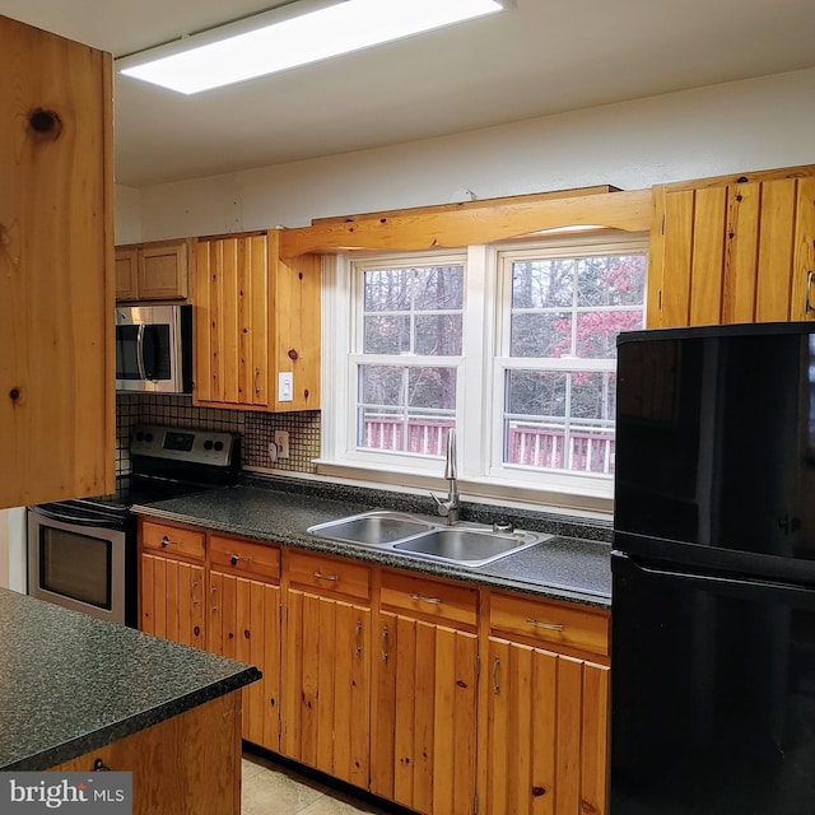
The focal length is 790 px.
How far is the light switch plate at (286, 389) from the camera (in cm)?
344.9
